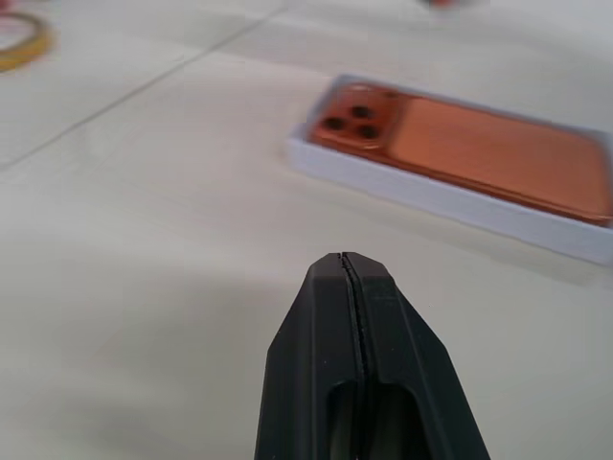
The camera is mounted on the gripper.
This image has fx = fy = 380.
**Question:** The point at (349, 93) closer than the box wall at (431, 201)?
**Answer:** no

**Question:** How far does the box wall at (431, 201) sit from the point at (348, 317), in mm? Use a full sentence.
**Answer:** A straight line from the point at (348, 317) to the box wall at (431, 201) would be 136 millimetres long.

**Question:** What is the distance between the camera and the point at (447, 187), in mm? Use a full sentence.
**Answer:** From the lens, the point at (447, 187) is about 179 millimetres away.

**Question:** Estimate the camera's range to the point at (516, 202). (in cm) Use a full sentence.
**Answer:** The range from the camera to the point at (516, 202) is 17 centimetres.

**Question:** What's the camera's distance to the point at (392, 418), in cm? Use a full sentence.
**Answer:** Seen from the camera, the point at (392, 418) lies at a depth of 6 centimetres.

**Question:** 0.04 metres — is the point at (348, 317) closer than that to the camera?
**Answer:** no

